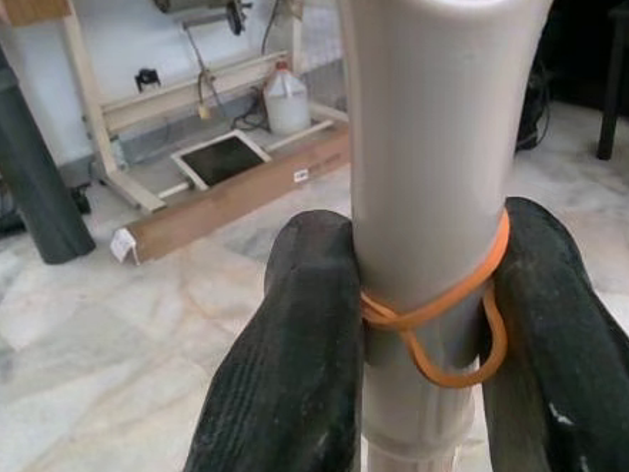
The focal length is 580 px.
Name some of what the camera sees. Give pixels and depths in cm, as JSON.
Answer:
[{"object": "beige broom handle", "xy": [424, 134], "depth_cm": 6.3}]

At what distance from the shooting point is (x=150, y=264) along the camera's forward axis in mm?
1512

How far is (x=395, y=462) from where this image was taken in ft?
0.365

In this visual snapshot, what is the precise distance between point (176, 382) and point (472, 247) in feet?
3.838

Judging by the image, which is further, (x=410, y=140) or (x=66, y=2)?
(x=66, y=2)

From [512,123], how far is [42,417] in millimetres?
1258

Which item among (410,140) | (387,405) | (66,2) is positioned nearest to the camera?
(410,140)

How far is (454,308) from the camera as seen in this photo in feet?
0.248

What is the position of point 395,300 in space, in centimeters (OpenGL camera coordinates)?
(1.1, -0.8, -7.7)

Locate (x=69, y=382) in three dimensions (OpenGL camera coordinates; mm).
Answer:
(-477, -287, -1218)

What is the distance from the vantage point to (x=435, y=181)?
66 mm

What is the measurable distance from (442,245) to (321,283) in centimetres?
1.5

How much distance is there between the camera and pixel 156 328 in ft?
4.296

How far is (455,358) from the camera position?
0.083m

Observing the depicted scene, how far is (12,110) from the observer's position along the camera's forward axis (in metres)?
1.388

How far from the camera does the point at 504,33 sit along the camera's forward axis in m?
0.058

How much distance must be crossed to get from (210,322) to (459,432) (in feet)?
4.018

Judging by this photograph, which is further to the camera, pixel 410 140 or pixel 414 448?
pixel 414 448
